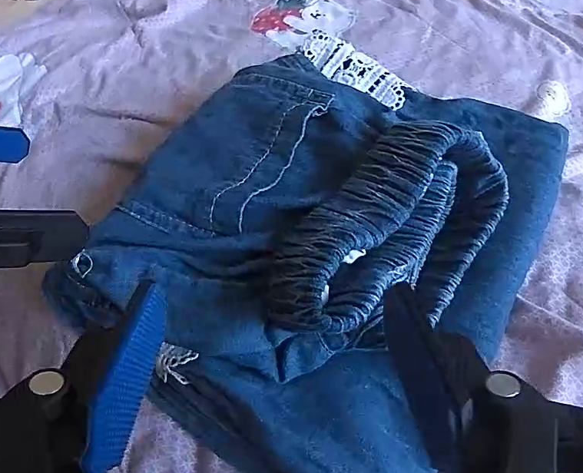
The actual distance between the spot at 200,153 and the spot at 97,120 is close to 14 cm.
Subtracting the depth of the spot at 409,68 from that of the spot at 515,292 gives -14 cm.
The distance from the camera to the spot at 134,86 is 33 cm.
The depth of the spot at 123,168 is 27 cm.
